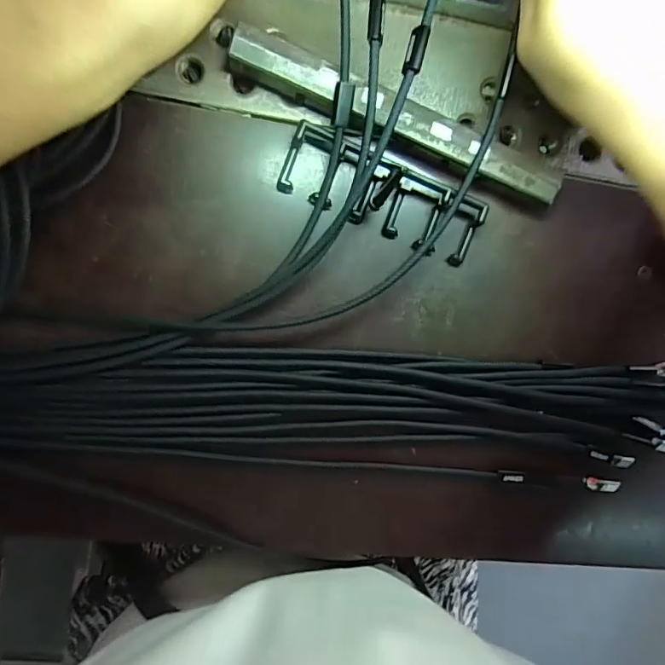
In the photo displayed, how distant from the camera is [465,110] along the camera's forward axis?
0.26 meters

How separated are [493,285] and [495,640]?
565 millimetres

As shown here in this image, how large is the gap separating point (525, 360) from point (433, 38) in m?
0.18

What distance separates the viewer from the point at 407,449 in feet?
0.89

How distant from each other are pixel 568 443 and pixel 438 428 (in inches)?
3.20

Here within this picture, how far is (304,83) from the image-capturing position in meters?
0.23

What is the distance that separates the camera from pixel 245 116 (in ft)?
0.81

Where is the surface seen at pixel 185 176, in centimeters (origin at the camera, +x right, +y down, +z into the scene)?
(-7.5, -7.9, 24.4)

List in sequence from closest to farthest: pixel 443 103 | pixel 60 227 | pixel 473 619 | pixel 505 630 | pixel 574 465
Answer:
1. pixel 60 227
2. pixel 443 103
3. pixel 574 465
4. pixel 473 619
5. pixel 505 630

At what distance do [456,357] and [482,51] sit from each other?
0.553 ft

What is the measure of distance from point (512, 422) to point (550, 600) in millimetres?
457

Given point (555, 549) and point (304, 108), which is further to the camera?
point (555, 549)

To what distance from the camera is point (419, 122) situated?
9.36 inches

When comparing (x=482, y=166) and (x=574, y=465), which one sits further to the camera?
(x=574, y=465)

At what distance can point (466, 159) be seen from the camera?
0.798 ft

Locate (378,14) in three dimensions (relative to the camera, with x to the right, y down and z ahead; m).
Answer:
(0.020, -0.137, 0.206)

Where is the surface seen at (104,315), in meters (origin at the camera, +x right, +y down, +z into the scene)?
(-0.116, -0.009, 0.243)

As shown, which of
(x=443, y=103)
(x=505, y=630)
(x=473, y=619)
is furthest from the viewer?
(x=505, y=630)

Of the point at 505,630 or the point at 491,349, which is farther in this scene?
the point at 505,630

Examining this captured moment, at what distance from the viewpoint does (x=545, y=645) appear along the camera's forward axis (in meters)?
0.58

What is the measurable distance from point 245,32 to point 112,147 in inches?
3.32

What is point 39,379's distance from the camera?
245 millimetres

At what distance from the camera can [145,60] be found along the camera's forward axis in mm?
171
